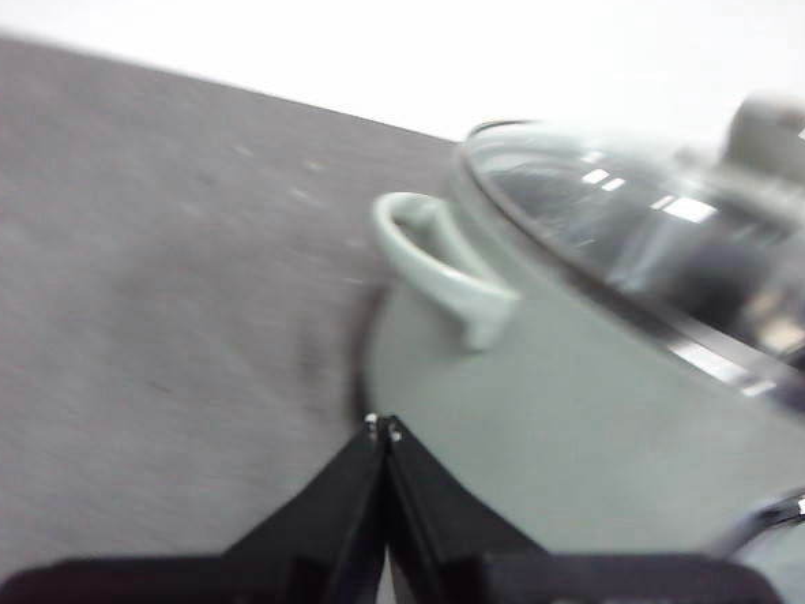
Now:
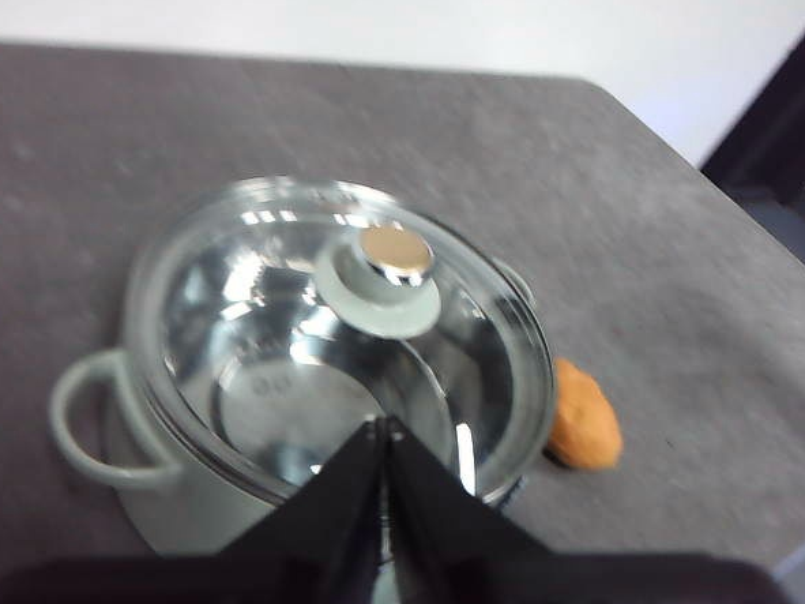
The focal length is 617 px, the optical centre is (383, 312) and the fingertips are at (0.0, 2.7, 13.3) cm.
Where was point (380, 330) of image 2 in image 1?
[779, 193]
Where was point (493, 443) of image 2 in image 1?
out of view
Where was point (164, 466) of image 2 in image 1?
[495, 290]
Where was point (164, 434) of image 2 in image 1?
[503, 252]
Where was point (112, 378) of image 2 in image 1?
[430, 219]
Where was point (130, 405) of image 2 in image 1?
[452, 239]
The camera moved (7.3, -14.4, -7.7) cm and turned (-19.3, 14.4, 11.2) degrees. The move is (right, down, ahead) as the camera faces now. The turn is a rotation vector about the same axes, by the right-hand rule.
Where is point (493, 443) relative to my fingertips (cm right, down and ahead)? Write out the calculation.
Same point in image 1: out of view, so can't triangulate
Depth by eye ~ 34.3 cm
Right of the camera = (x - centre x) * depth / focal length = (493 - 383) * 34.3 / 617 = 6.1 cm
Down from the camera = (y - centre y) * depth / focal length = (443 - 312) * 34.3 / 617 = 7.3 cm
Offset = (right, down, depth) - fingertips = (6.1, 7.3, 34.3) - (0.0, 2.7, 13.3) = (6.1, 4.6, 21.0) cm
Between the fingers? no
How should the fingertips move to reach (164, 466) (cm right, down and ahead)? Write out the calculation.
Same point in image 1: (495, 290)
Lens distortion: small
With the camera's turn undone = (495, 290) rotated by (19.3, -14.4, -11.2) degrees = (312, 65)
Disparity in y = 65 - 466 = -401 px
Pixels from centre = 65 - 312 = -247 px
Depth = (focal length * move down - pixels from centre * move ahead) / disparity = (617 * (-14.4) - (-247) * (-7.7)) / (-401) = (-8884.8 - 1901.9) / (-401) = -10786.7 / (-401) = 26.9 cm
Right of the camera = (x - centre x) * depth / focal length = (164 - 383) * 26.9 / 617 = -9.5 cm
Down from the camera = (y - centre y) * depth / focal length = (466 - 312) * 26.9 / 617 = 6.7 cm
Offset = (right, down, depth) - fingertips = (-9.5, 6.7, 26.9) - (0.0, 2.7, 13.3) = (-9.5, 4.0, 13.6) cm
Between the fingers? no
